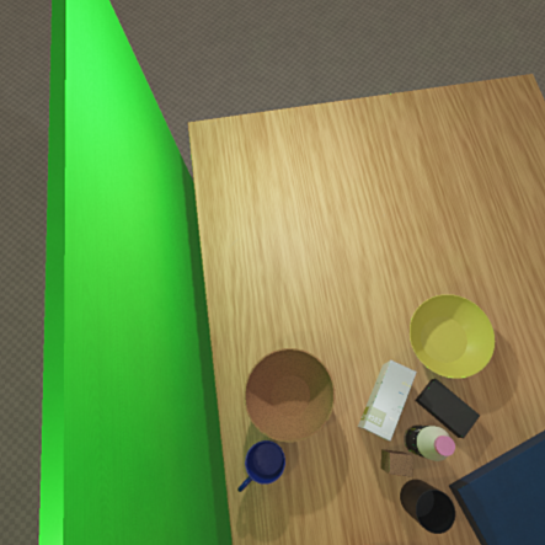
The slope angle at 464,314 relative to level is 48 deg.
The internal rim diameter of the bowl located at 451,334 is 16.9 centimetres.
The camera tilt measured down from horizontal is 69 deg.
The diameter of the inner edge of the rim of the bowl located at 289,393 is 16.4 centimetres.
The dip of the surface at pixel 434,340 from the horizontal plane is 0 deg.
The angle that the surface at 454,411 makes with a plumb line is 90 deg.
